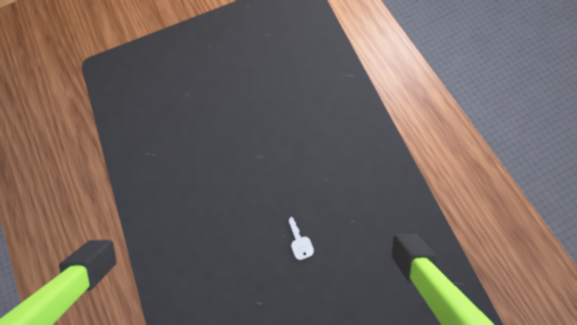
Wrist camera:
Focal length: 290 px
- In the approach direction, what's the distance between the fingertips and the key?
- 0.212m.
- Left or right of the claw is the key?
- Right.
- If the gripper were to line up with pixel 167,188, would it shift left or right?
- Left.
